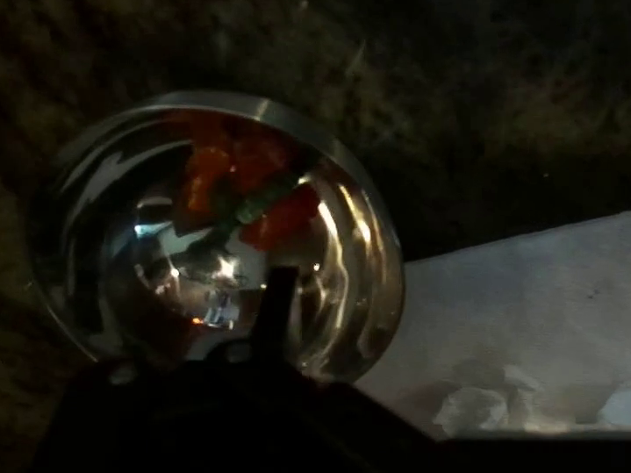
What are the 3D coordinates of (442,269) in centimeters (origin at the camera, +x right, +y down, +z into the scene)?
(5.4, 1.4, 26.9)

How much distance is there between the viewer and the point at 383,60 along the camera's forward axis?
224 mm

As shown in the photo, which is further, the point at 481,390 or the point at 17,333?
the point at 17,333

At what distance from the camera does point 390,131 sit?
23.8 cm

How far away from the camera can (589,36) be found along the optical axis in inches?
8.32

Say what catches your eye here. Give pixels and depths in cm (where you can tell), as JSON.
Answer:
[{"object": "white sheet", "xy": [529, 301], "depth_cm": 27.2}, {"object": "metal bowl", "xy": [151, 275]}]

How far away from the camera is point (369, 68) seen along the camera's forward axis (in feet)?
0.741

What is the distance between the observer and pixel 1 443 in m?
0.370

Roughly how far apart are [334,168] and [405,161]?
42 mm

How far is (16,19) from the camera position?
23.1 cm

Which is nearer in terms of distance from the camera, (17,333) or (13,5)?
(13,5)

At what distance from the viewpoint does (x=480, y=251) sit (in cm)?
26.2

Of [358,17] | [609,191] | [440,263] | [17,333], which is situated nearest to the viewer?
[358,17]

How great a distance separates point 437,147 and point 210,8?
9.5 cm

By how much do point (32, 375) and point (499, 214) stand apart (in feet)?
0.801

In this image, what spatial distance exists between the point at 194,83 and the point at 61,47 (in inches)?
1.90

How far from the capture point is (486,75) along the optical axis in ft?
0.731

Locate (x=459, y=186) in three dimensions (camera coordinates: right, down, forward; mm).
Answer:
(56, -19, 248)
